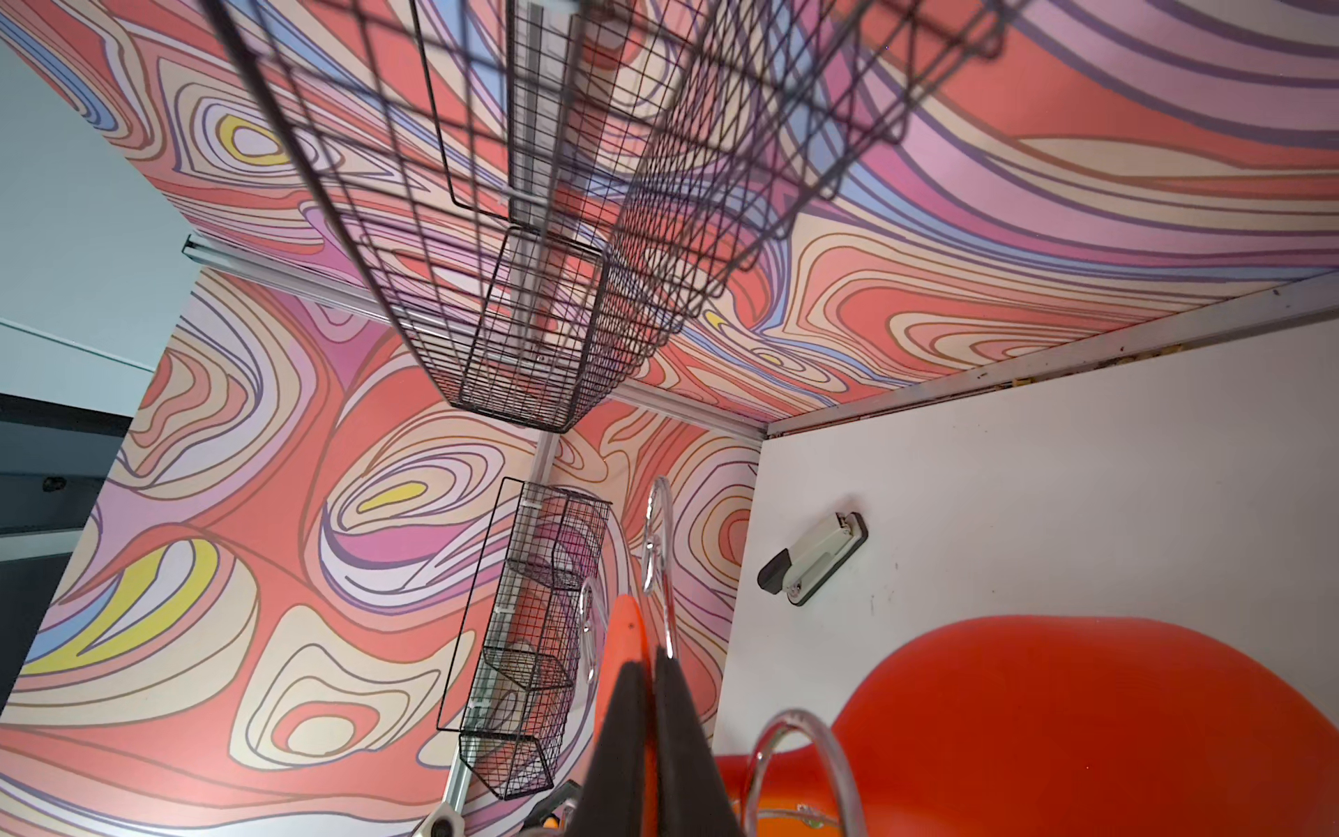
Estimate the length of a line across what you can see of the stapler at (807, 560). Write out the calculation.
Actual size ≈ 14.5 cm
Opposite edges: (774, 594), (856, 512)
Size in pixels = sqrt((856 - 774)^2 + (594 - 512)^2) = 116 px
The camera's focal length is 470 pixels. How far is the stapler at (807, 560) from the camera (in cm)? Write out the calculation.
Distance = focal length * actual size / size in pixels = 470 * 14.5 / 116 = 58.8 cm
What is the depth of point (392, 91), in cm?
35.7
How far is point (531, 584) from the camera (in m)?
0.750
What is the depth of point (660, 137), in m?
0.312
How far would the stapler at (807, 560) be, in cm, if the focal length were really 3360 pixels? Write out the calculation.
Distance = focal length * actual size / size in pixels = 3360 * 14.5 / 116 = 420.0 cm
